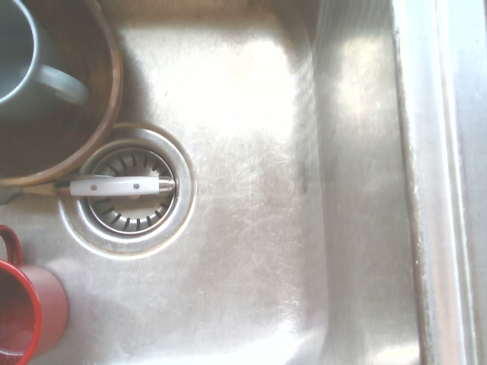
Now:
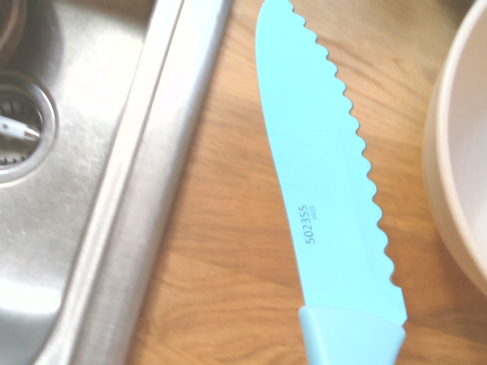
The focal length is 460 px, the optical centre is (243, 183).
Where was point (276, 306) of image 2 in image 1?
out of view
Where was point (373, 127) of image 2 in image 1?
out of view
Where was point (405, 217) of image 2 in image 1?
out of view
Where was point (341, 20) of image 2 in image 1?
out of view
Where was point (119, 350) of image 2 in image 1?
out of view
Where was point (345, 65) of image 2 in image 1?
out of view
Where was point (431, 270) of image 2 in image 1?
out of view
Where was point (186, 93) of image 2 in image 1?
out of view
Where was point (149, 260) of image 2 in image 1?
out of view
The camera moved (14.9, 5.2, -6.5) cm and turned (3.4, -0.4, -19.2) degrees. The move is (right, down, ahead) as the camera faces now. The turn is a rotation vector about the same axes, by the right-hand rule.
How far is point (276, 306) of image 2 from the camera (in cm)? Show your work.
Same point in image 1: out of view, so can't triangulate
Depth ~ 26.3 cm
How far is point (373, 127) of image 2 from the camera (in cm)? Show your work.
Same point in image 1: out of view, so can't triangulate
Depth ~ 27.4 cm
